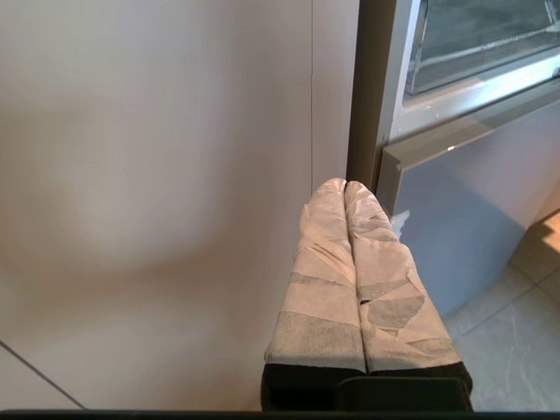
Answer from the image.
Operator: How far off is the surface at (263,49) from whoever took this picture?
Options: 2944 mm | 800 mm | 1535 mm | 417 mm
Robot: 417 mm
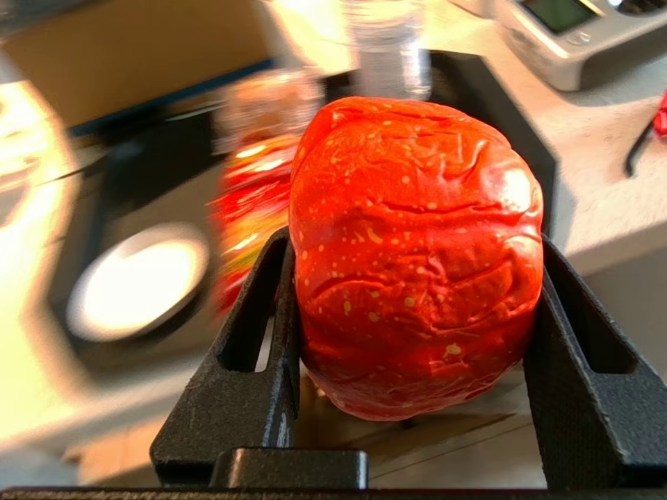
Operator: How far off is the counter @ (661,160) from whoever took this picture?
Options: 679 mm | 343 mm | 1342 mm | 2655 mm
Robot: 343 mm
